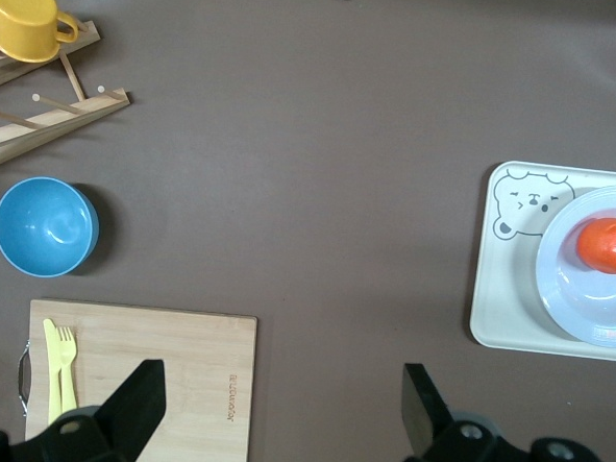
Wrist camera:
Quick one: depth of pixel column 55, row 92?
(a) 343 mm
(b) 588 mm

(b)

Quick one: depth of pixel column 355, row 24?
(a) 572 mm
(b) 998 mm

(a)

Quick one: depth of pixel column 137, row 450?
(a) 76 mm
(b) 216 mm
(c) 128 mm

(c)

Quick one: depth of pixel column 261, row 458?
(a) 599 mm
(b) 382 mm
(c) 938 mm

(a)

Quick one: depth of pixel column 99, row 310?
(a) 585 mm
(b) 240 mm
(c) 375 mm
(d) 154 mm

(a)

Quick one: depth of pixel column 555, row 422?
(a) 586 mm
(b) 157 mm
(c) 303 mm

(a)

